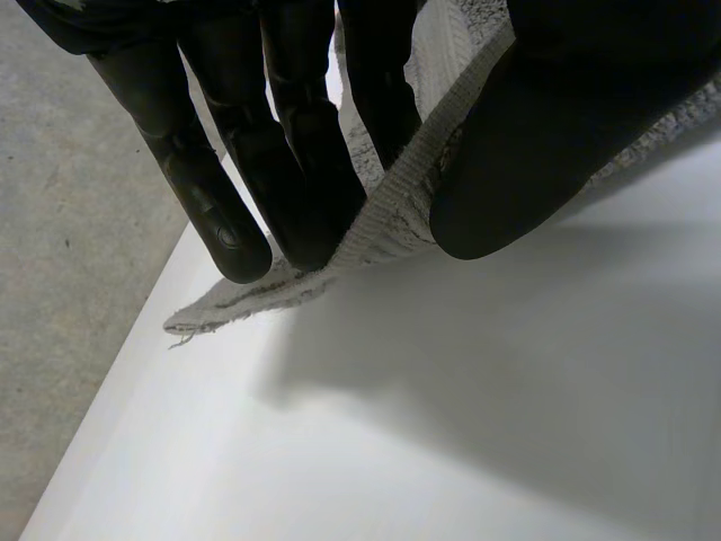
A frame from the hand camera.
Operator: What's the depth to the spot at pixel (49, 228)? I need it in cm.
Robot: 46.5 centimetres.
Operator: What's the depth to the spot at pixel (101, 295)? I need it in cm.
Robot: 49.4 centimetres.
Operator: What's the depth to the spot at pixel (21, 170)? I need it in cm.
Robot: 45.2 centimetres.
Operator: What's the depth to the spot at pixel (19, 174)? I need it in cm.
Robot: 45.1 centimetres.
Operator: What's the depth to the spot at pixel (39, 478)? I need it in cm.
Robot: 45.9 centimetres.
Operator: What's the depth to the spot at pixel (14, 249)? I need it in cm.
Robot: 44.8 centimetres.
